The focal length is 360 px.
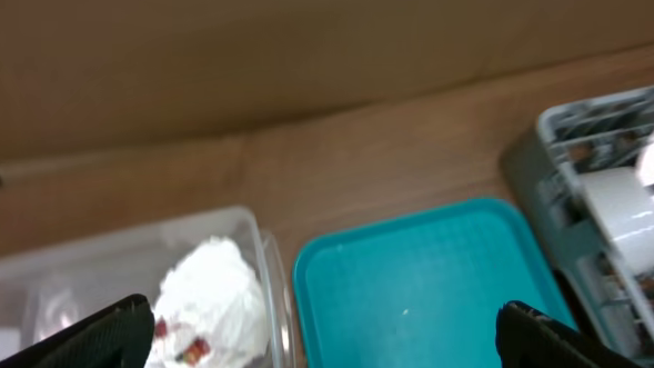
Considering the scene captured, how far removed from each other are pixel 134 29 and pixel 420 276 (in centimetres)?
42.0

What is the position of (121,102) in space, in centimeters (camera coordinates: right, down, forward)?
(-26.3, -10.4, 46.0)

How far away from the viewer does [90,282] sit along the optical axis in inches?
18.03

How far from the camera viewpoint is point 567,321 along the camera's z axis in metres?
0.408

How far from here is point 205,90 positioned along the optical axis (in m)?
0.464

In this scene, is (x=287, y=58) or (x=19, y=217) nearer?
(x=287, y=58)

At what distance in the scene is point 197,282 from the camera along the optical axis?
42.9cm

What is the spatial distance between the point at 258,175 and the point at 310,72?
0.523 feet

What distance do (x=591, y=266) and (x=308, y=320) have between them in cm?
31.7

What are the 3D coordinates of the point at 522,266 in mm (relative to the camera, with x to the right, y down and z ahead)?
(244, 103, 447)

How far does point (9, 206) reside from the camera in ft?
1.697

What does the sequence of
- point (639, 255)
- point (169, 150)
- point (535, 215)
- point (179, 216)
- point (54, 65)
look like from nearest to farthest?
point (639, 255), point (54, 65), point (535, 215), point (179, 216), point (169, 150)

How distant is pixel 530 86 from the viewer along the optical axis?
1.837 feet

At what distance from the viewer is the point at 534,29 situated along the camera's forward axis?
480mm

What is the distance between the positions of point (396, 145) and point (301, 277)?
0.233 meters

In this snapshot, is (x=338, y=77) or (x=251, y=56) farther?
(x=338, y=77)

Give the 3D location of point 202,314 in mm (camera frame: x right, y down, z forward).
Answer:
(-141, 147, 406)

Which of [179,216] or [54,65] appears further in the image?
[179,216]

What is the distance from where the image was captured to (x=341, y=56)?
45.4cm

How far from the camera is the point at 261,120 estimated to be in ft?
1.789

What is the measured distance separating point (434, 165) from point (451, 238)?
109 mm

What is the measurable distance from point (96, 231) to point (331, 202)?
1.081 feet

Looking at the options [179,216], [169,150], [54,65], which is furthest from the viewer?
[169,150]
